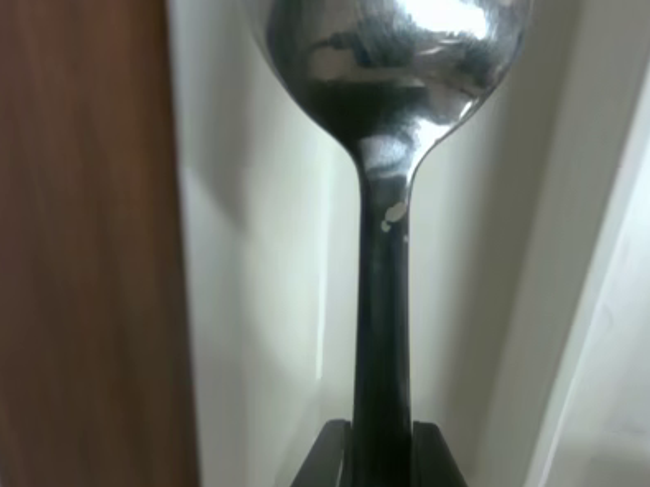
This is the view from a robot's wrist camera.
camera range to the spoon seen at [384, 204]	8.4 cm
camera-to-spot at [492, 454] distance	20.1 cm
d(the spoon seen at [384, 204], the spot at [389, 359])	2.5 cm
